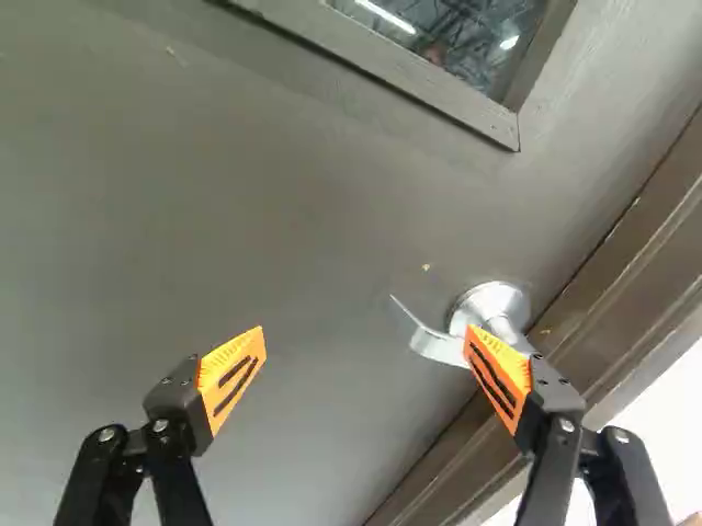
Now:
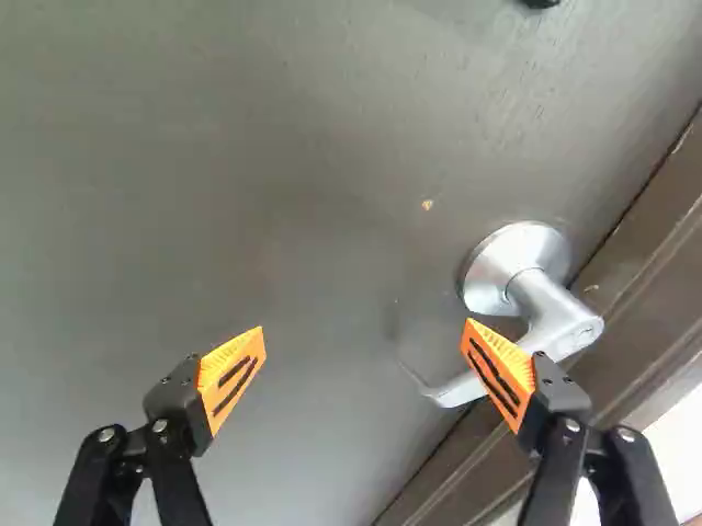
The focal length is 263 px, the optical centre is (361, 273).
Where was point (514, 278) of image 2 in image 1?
[488, 322]
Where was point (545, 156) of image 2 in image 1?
[512, 239]
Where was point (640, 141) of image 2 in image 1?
[581, 232]
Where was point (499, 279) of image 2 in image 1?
[476, 322]
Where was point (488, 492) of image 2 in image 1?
[462, 492]
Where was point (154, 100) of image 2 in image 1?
[255, 195]
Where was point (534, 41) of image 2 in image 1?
[505, 170]
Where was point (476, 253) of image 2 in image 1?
[461, 301]
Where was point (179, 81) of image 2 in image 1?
[274, 185]
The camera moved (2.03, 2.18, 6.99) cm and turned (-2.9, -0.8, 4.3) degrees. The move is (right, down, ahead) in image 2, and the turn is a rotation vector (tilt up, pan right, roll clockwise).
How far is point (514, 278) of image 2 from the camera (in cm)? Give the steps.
Same point in image 1: (488, 322)
Lens distortion: small
With the camera's turn undone = (488, 322) rotated by (2.9, 0.8, -4.3) degrees = (494, 299)
Disparity in y = 299 - 278 = 21 px
Pixels from centre = 299 - 273 = 26 px
Depth = (focal length * move down - pixels from centre * move ahead) / disparity = (263 * 2.18 - 26 * 6.99) / 21 = (573.34 - 181.74) / 21 = 391.6 / 21 = 18.6 cm
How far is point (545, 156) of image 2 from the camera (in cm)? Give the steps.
Same point in image 1: (512, 239)
Lens distortion: small
With the camera's turn undone = (512, 239) rotated by (2.9, 0.8, -4.3) degrees = (515, 213)
Disparity in y = 213 - 156 = 57 px
Pixels from centre = 213 - 273 = -60 px
Depth = (focal length * move down - pixels from centre * move ahead) / disparity = (263 * 2.18 - (-60) * 6.99) / 57 = (573.34 - (-419.4)) / 57 = 992.74 / 57 = 17.4 cm
